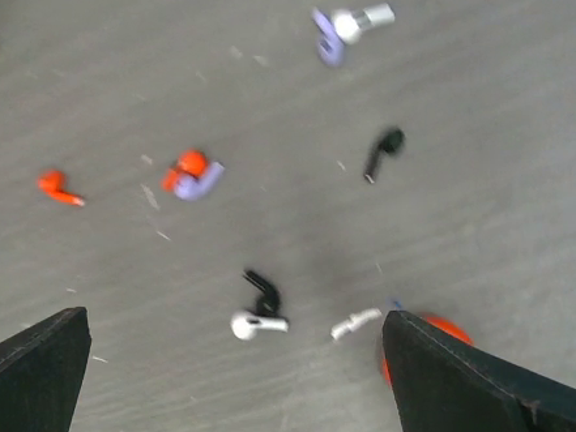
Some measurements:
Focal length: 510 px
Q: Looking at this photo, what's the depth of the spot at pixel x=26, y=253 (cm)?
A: 34.2 centimetres
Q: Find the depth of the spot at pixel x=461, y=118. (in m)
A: 0.296 metres
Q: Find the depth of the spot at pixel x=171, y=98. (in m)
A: 0.329 metres
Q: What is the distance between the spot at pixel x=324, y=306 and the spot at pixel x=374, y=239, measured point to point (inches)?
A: 1.9 inches
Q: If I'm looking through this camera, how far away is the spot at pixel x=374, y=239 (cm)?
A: 30.0 centimetres
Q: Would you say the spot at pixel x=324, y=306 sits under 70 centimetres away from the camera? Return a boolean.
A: true
